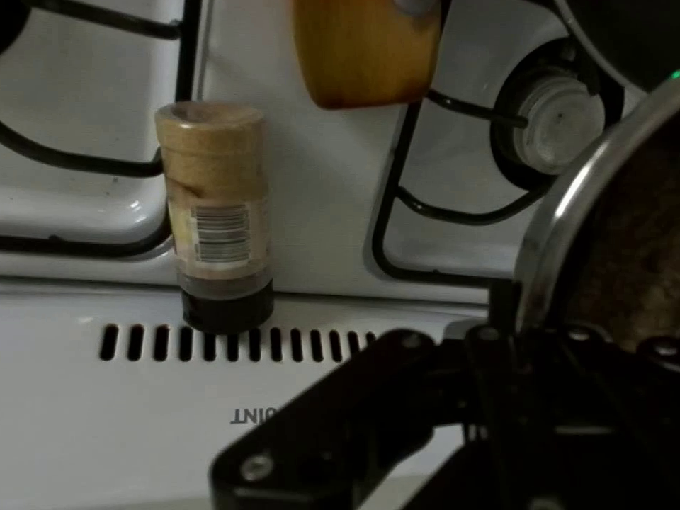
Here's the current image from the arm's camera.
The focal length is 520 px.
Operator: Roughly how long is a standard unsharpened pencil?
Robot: A standard new pencil is about 19 centimetres long.
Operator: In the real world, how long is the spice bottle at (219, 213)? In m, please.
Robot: Lengthwise, the spice bottle at (219, 213) comes in at around 0.106 metres.
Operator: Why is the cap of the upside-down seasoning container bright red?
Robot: It isn't red; it's black.
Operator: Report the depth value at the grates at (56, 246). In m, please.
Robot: The z-distance from the camera to the grates at (56, 246) is 0.248 metres.
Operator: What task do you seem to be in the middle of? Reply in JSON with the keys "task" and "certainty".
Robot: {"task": "handling a metal pot or pan at a stove", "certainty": "low"}
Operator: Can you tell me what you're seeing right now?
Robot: I see a white gas stove from above, with black grates, a seasoning bottle with a barcode label, the end of a wooden utensil, metal cookware on the right, and my black gripper in front.
